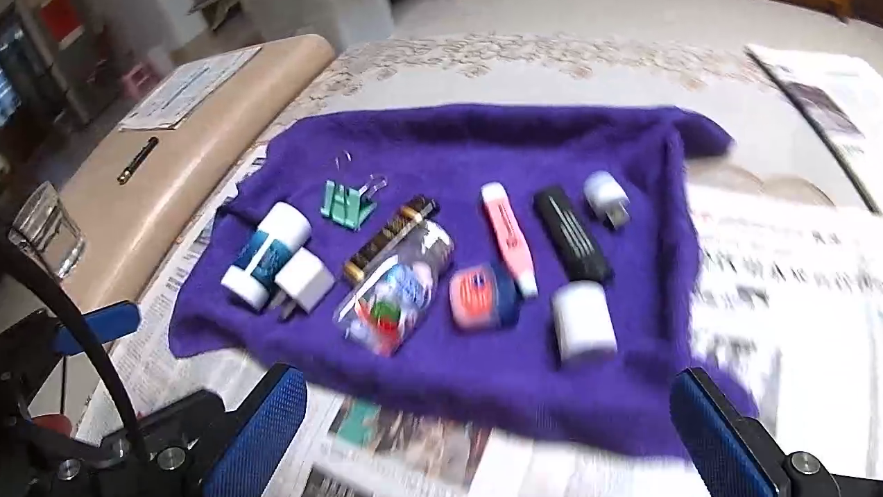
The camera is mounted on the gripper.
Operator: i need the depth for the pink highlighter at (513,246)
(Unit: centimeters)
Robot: 25.3 centimeters.
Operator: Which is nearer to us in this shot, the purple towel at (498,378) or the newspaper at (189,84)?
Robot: The purple towel.
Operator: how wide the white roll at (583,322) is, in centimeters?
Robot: 2.7 centimeters.
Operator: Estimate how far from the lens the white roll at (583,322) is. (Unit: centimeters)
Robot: 19.8 centimeters.
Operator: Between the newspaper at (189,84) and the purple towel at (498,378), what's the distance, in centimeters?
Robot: 67.7 centimeters.
